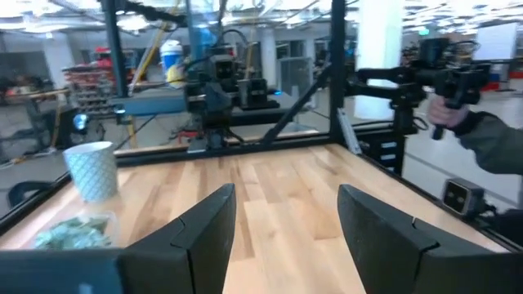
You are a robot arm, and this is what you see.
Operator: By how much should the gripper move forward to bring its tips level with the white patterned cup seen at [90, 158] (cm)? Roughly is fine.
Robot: around 31 cm
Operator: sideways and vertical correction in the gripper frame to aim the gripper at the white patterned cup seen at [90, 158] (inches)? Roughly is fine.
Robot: left: 12 in, down: 4 in
